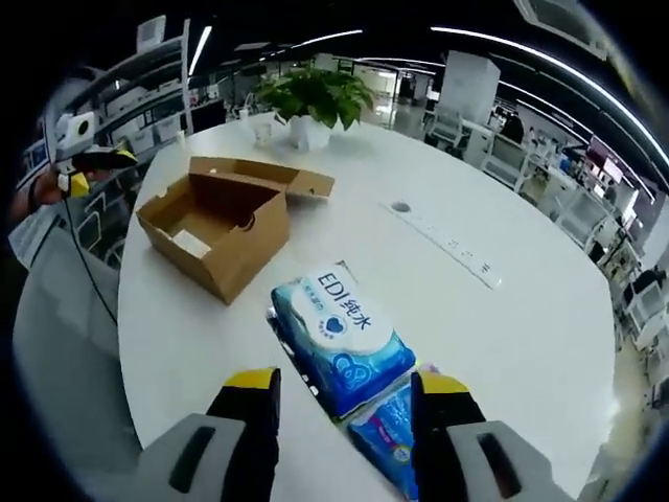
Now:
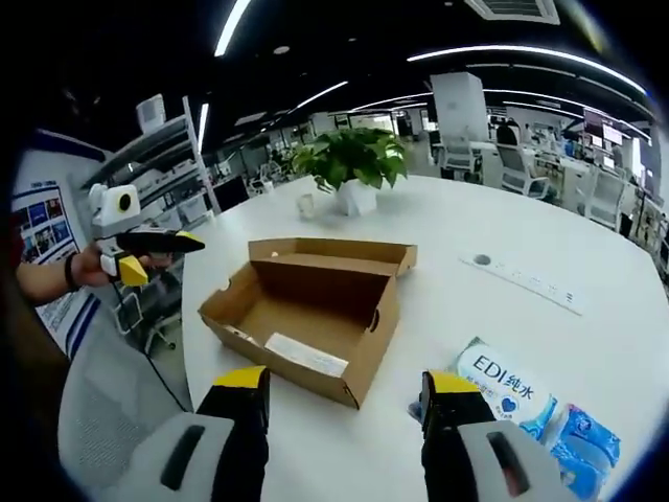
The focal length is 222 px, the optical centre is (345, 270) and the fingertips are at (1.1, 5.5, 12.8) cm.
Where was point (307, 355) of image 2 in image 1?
[196, 246]
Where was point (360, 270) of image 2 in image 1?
[262, 185]
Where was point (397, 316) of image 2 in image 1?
[287, 232]
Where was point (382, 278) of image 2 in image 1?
[276, 194]
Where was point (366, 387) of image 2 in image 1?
[238, 285]
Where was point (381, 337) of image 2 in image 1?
[257, 242]
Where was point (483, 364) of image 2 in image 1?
[328, 280]
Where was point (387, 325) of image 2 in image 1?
[269, 234]
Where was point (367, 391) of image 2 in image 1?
[237, 289]
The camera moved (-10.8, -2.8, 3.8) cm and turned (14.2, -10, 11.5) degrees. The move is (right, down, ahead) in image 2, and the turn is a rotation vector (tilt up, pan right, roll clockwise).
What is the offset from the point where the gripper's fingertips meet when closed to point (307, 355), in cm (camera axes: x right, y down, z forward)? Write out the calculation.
Match in image 1: (196, 246)
Lens distortion: too large to triangulate
Depth ≈ 23.8 cm
Right of the camera ≈ -4.3 cm
Down from the camera ≈ 9.7 cm
Offset = (right, down, depth) - fingertips = (-4.3, 9.7, 23.8) - (1.1, 5.5, 12.8) = (-5.4, 4.2, 11.0) cm
Between the fingers? no
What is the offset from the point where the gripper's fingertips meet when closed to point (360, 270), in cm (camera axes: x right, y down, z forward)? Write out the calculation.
Match in image 1: (262, 185)
Lens distortion: too large to triangulate
Depth ≈ 30.7 cm
Right of the camera = (x - centre x) * depth / focal length = (360 - 345) * 30.7 / 222 = 2.1 cm
Down from the camera = (y - centre y) * depth / focal length = (270 - 270) * 30.7 / 222 = 0.0 cm
Offset = (right, down, depth) - fingertips = (2.1, 0.0, 30.7) - (1.1, 5.5, 12.8) = (1.0, -5.5, 17.9) cm
Between the fingers? no
